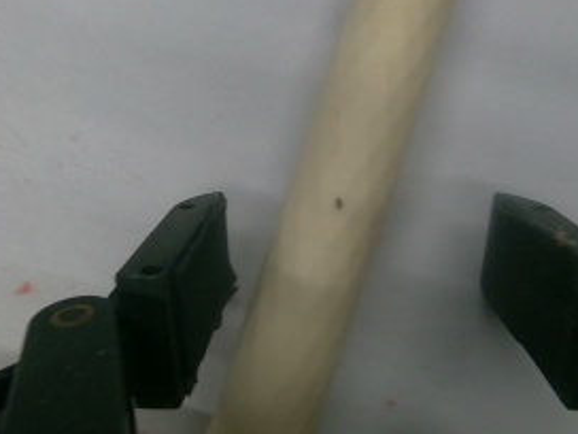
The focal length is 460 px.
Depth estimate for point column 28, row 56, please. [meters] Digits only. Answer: 0.122
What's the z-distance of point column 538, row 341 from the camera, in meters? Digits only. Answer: 0.074
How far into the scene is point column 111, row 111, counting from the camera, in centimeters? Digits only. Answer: 11.8
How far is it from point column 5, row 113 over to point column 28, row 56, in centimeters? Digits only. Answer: 1.6
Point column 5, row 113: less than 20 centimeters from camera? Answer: Yes
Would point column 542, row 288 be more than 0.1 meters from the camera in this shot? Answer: No
